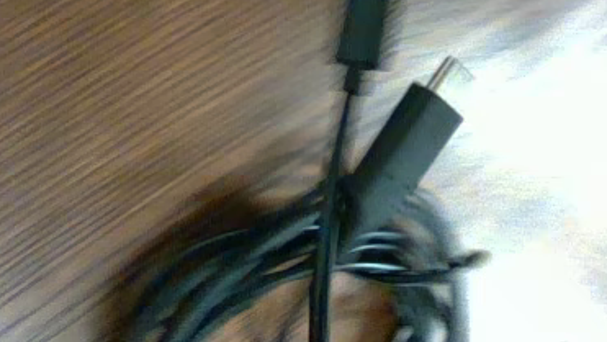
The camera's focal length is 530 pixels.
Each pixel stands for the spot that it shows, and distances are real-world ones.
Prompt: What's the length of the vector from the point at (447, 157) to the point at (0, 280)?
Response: 0.123 m

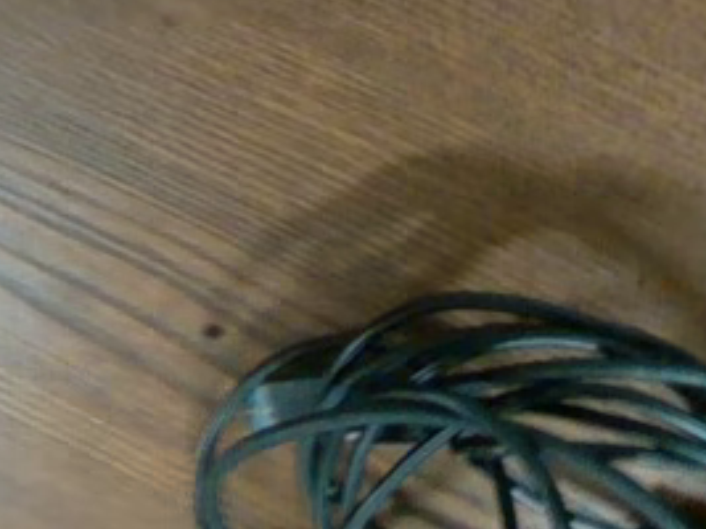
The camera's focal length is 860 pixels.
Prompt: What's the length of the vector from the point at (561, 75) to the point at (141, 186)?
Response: 0.096 m

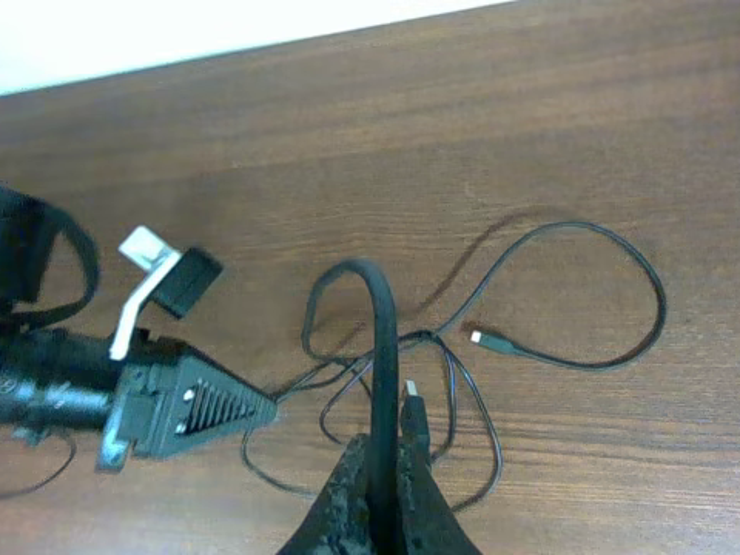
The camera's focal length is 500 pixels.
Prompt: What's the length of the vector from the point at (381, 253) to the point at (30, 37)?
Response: 0.464 m

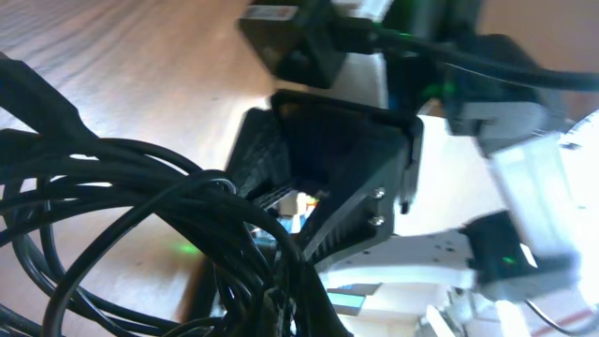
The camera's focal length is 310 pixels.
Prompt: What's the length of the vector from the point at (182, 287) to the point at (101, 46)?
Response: 0.276 m

